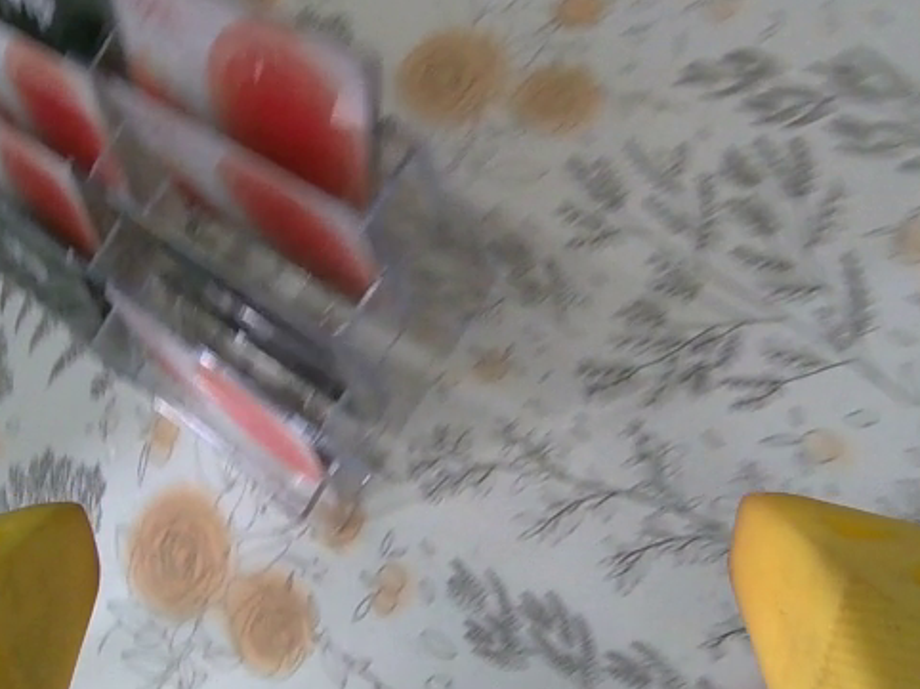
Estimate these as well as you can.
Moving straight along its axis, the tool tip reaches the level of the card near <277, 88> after 4.0 in.
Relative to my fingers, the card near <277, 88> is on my left.
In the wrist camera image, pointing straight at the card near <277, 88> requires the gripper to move up.
